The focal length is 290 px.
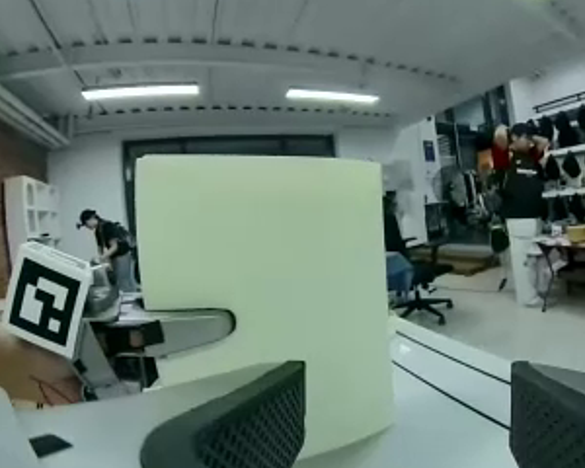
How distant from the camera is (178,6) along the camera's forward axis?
2.216m

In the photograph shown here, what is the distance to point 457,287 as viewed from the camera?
298.1cm

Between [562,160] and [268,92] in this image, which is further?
[268,92]

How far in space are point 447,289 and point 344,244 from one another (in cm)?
325.6

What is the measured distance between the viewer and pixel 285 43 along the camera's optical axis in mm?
2894

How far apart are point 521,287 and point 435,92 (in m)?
3.340

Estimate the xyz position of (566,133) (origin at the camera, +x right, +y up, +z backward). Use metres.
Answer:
(2.457, 0.967, -1.848)

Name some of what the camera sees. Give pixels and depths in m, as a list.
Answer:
- slab [264, 285]: 0.296 m

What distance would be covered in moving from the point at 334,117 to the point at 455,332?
4.021 metres

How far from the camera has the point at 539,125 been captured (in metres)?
2.080

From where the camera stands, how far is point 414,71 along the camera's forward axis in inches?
133.57

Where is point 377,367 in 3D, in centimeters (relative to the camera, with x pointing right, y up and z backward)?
(8.9, -15.7, -32.1)

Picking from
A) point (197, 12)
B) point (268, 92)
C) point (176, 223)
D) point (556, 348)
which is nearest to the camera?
point (176, 223)

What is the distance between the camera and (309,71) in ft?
10.395

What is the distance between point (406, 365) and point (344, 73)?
11.556 feet

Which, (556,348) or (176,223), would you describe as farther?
(556,348)

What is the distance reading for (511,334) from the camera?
167.4 cm

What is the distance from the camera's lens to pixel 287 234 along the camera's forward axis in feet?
0.976
